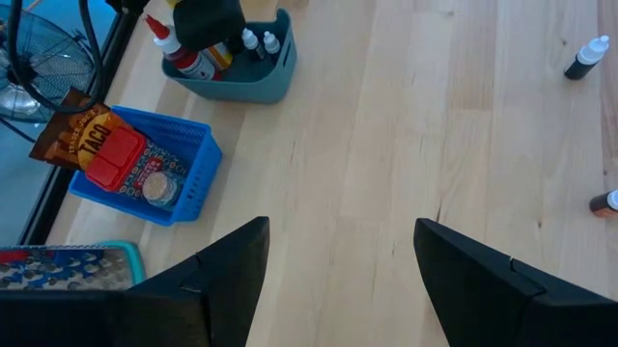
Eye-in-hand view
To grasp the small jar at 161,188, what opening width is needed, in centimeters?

Best guess: 3.7 centimeters.

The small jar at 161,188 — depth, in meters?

The small jar at 161,188 sits about 0.319 meters away.

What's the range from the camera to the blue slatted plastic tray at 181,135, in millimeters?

The blue slatted plastic tray at 181,135 sits about 374 millimeters away.

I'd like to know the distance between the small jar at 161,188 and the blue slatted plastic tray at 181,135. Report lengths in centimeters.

I get 8.2 centimeters.

